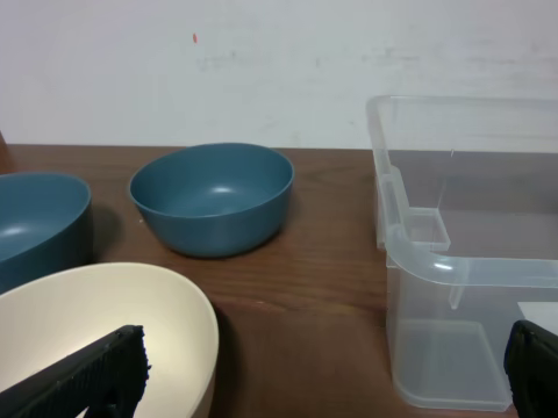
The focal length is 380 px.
* **fingertip plane to the container located at [491, 164]:** 318 mm
* **L/R offset from the gripper to the container located at [491, 164]:** right by 187 mm
* **the blue bowl located at [212, 191] along-axis offset from the fingertips:** 360 mm
* **the blue bowl located at [212, 191] horizontal side vs hand:** left
